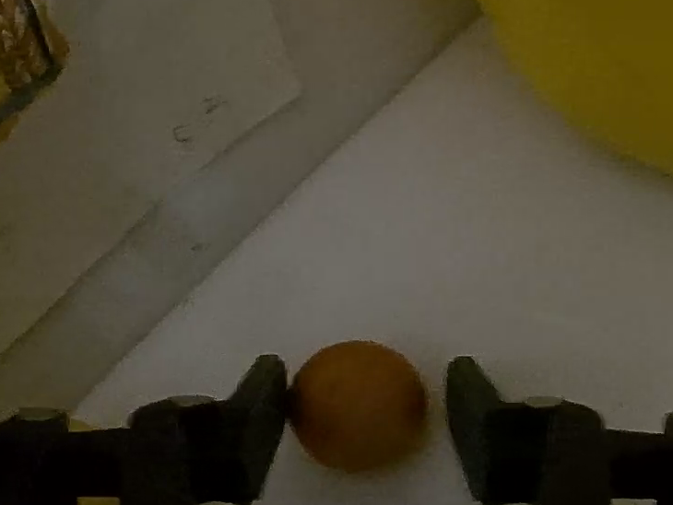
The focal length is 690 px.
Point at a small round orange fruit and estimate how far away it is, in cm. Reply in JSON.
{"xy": [356, 399], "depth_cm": 15.2}
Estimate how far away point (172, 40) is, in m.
0.179
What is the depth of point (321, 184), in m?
0.234
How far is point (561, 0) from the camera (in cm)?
12.9
